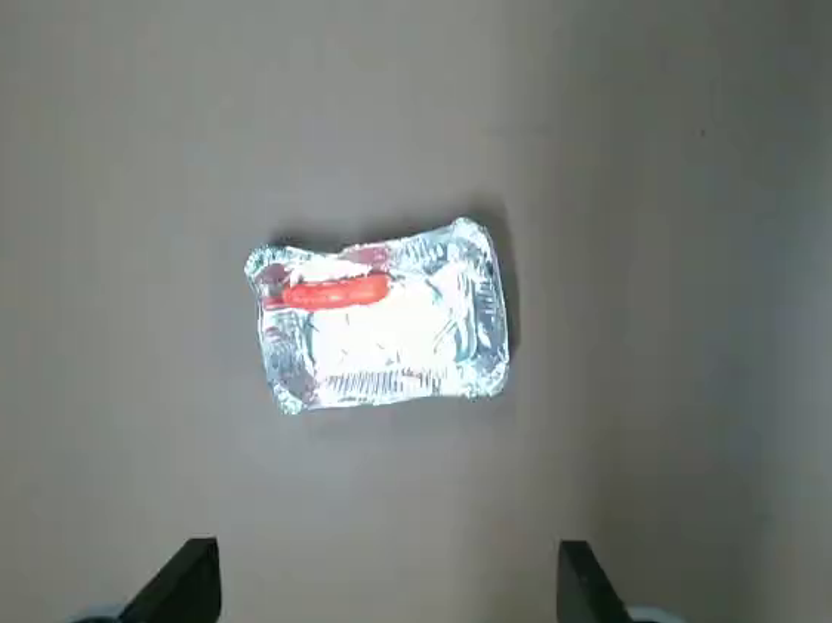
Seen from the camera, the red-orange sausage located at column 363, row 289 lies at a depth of 0.524 metres.
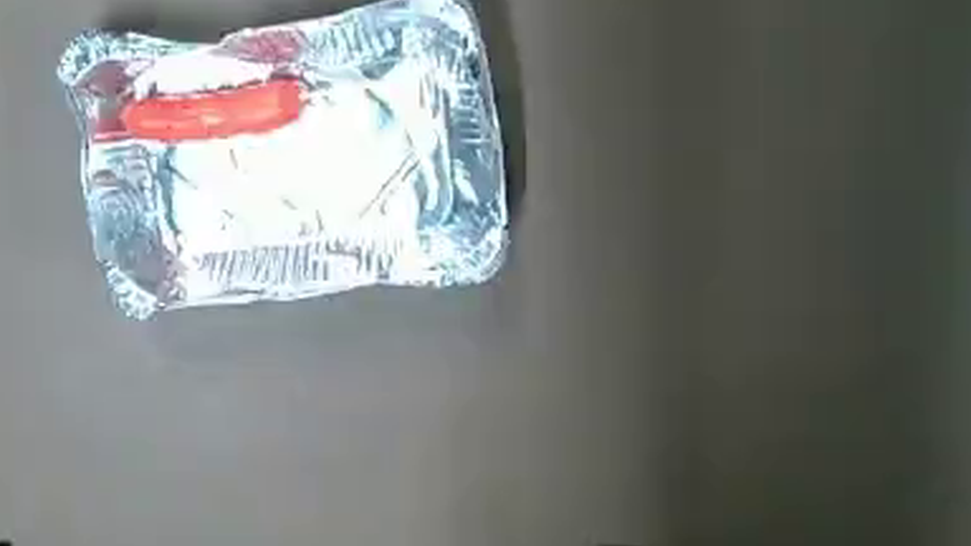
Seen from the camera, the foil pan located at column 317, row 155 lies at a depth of 0.535 metres.
